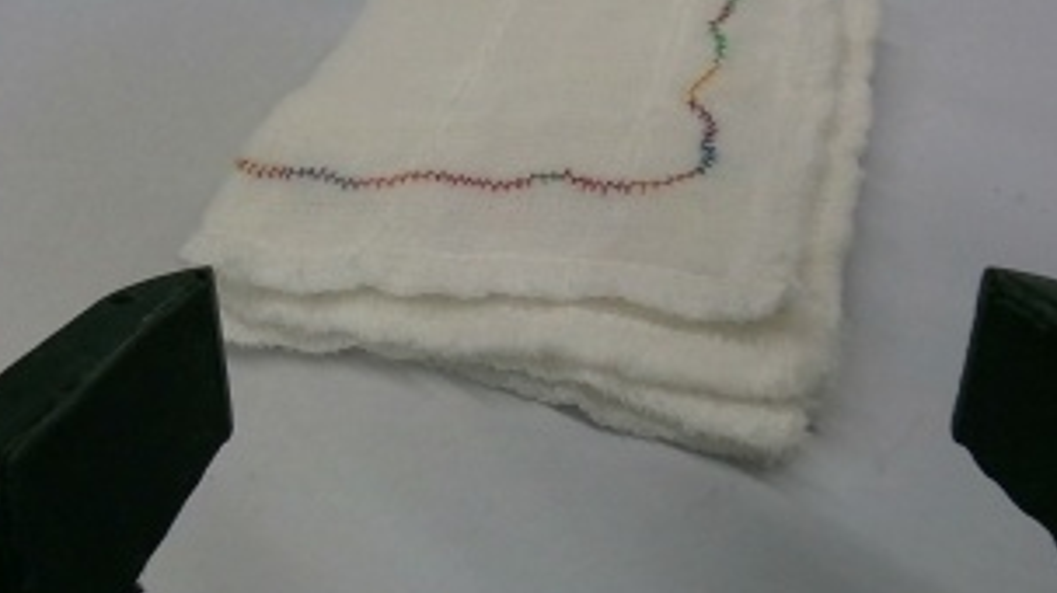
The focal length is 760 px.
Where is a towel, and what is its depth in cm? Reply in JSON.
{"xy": [531, 207], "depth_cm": 17.0}
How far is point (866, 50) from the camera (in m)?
0.19
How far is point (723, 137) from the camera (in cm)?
17.6
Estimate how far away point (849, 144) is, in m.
0.18
